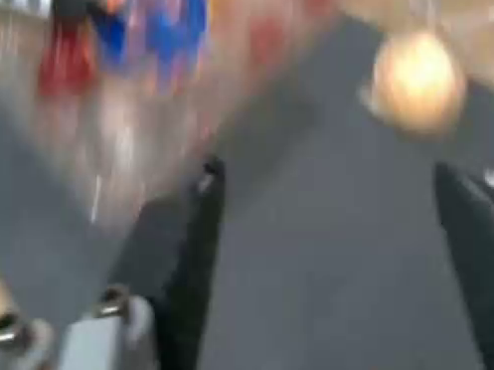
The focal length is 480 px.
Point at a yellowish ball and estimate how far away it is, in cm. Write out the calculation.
Pixel: (418, 91)
Edges: (374, 76), (466, 85)
Apparent size = √((466 - 374)² + (85 - 76)²) = 92 px
Physical size ≈ 7.5 cm
Distance = focal length × physical size / apparent size = 480 × 7.5 / 92 = 39.1 cm
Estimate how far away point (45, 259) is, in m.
0.329
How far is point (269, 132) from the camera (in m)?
0.408
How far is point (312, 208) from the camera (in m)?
0.354
